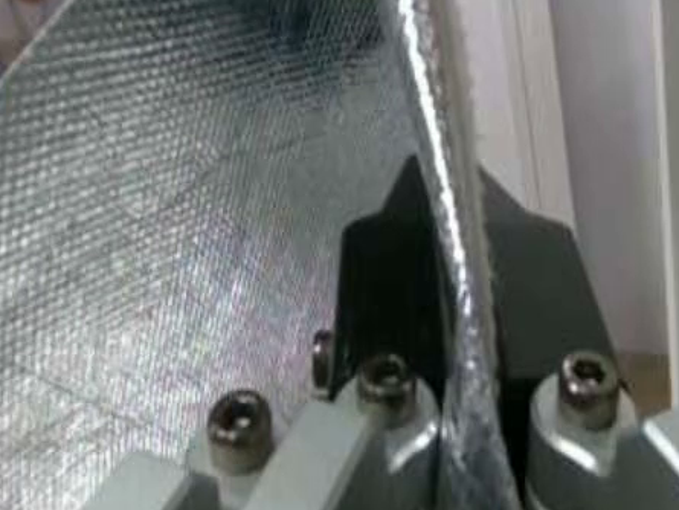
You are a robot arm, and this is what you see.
the surface at <308, 38> camera depth = 16.5 cm.
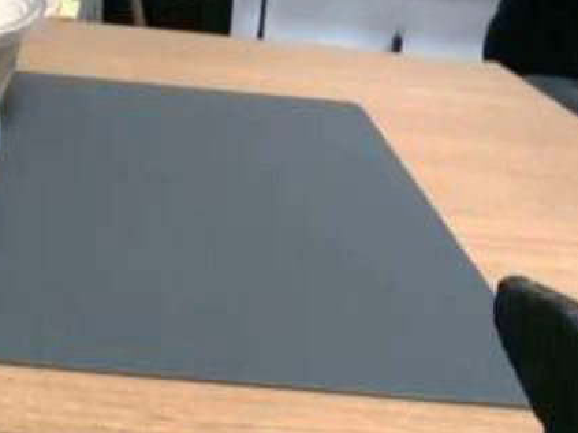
the surface at <373, 8> camera depth = 295.8 cm.
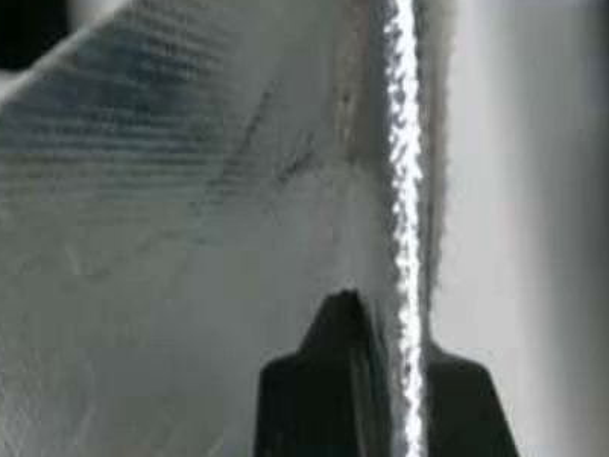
the surface at <90, 337> camera depth = 17.8 cm.
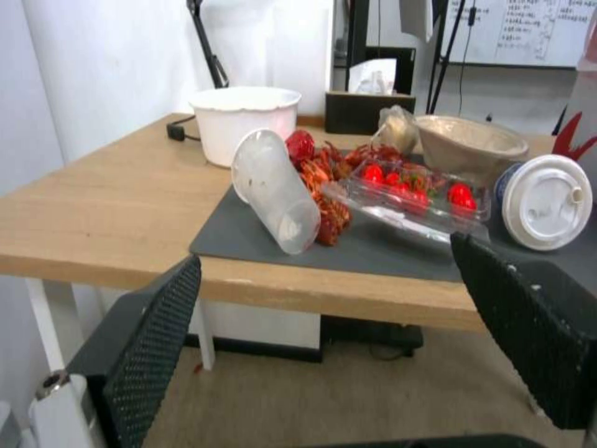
the surface at <446, 86> camera depth = 265.4 cm.
